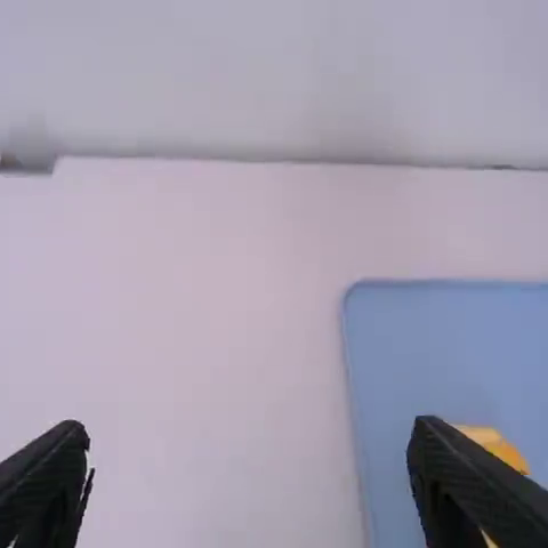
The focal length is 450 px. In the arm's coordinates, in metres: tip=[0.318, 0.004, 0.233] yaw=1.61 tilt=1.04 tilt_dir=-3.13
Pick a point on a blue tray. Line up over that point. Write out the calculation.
Blue tray: pixel (512, 359)
Where the gripper would land: (237, 537)
Error right in the picture ≈ 0.250 m
Error up in the picture ≈ 0.141 m
Picture right, in the arm's axes = (cos(yaw), sin(yaw)) = (cos(1.61), sin(1.61)) = (-0.039, 0.999)
Picture up, in the arm's axes = (-sin(yaw), cos(yaw)) = (-0.999, -0.039)
Move = error right * picture right + error up * picture up = 0.250 * (-0.039, 0.999) + 0.141 * (-0.999, -0.039) = (-0.151, 0.244) m
Target = tip + move = (0.318, 0.004) + (-0.151, 0.244) = (0.167, 0.248) m
Length of the move = sqrt((-0.151)^2 + 0.244^2) = 0.287 m
Already lined up (within 0.02 m)? 0.287 >= 0.02, so no
